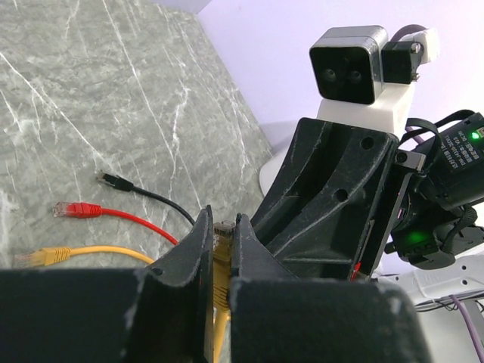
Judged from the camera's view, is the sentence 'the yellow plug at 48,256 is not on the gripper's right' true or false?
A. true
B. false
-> A.
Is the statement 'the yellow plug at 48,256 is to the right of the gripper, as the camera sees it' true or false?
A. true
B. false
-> B.
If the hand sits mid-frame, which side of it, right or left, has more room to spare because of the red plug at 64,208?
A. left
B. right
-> B.
